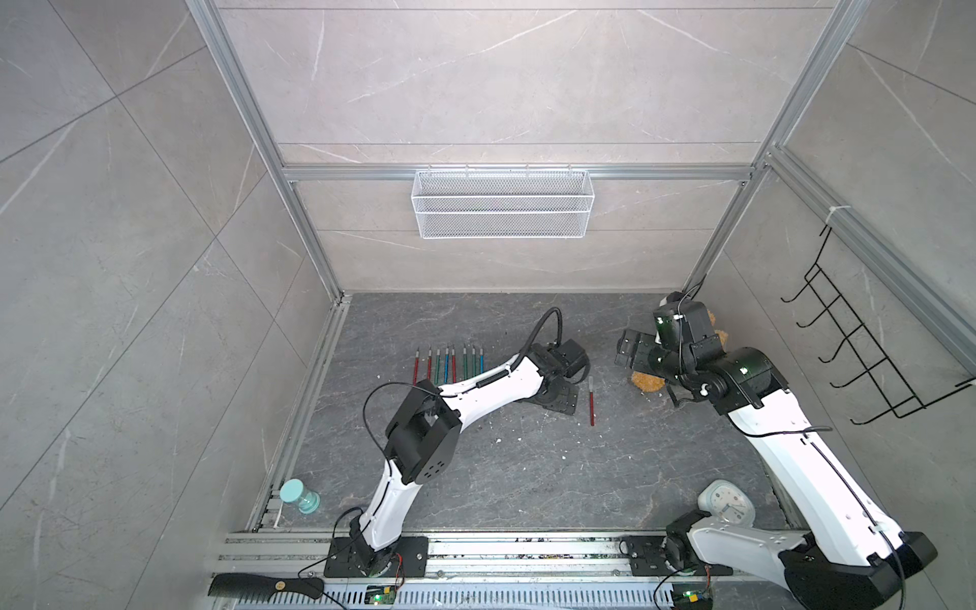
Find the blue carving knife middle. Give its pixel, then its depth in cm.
(447, 361), 105.9 cm
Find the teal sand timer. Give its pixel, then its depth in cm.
(294, 490), 74.8 cm
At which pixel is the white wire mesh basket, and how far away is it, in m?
(445, 208), 0.902 m
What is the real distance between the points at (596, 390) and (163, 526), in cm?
93.6
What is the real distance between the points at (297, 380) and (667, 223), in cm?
116.0
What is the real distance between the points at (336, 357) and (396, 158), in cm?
57.4
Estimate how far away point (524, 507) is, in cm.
81.5
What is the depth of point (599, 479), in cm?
85.3
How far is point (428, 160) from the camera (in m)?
0.927
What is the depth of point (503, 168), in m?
0.916
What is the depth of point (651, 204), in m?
1.026
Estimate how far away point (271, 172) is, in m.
0.911
